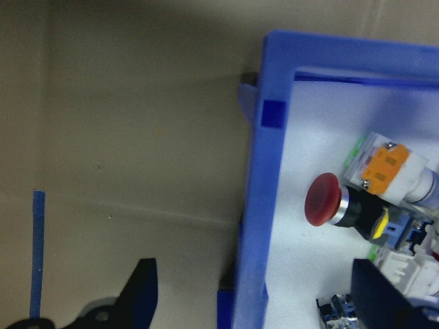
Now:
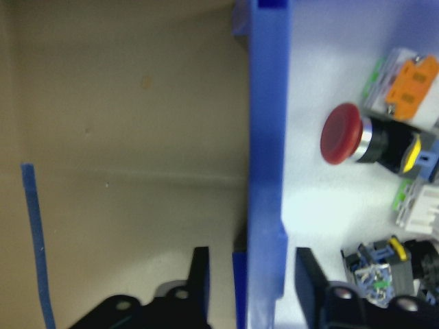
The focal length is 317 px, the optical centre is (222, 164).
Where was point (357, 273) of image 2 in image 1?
[328, 323]
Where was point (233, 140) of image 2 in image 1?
[229, 189]
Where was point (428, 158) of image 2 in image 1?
[395, 229]
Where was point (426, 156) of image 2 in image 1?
[394, 227]
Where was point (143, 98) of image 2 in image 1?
[153, 144]
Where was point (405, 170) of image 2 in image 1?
[374, 237]
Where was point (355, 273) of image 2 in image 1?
[327, 322]
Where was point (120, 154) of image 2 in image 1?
[126, 191]
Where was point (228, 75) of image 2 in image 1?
[230, 133]
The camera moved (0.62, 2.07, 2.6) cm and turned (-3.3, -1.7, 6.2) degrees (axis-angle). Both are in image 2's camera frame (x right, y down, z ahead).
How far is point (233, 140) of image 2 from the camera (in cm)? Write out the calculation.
In image 1: (229, 189)
Lens distortion: small
Corrected for the turn = (229, 189) rotated by (3.3, 1.7, -6.2) degrees = (240, 169)
Disparity in y = 169 - 140 = 29 px
Pixels from centre = 169 - 164 = 5 px
Depth = (focal length * move down - pixels from centre * move ahead) / disparity = (317 * 2.07 - 5 * 2.6) / 29 = (656.19 - 13) / 29 = 643.19 / 29 = 22.2 cm
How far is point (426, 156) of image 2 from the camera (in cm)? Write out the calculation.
In image 1: (394, 227)
Lens distortion: small
Corrected for the turn = (394, 227) rotated by (3.3, 1.7, -6.2) degrees = (410, 190)
Disparity in y = 190 - 156 = 34 px
Pixels from centre = 190 - 164 = 26 px
Depth = (focal length * move down - pixels from centre * move ahead) / disparity = (317 * 2.07 - 26 * 2.6) / 34 = (656.19 - 67.6) / 34 = 588.59 / 34 = 17.3 cm
